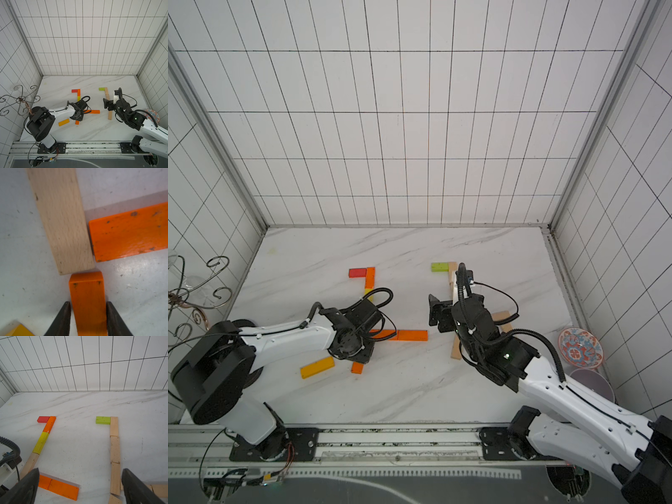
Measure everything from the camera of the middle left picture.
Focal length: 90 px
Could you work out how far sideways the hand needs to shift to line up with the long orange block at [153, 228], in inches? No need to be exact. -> right: 2 in
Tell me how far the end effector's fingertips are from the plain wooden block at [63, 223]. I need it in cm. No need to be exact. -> roughly 8 cm
